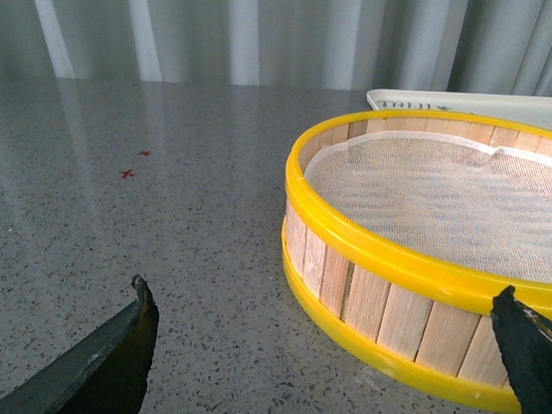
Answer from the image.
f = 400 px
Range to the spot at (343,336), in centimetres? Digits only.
18.9
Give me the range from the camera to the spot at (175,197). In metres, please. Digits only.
0.326
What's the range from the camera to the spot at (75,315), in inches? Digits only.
8.3
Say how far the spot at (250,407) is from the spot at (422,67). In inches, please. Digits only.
24.8
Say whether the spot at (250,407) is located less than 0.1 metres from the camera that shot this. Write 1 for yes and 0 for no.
0
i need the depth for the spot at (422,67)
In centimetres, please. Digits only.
65.0
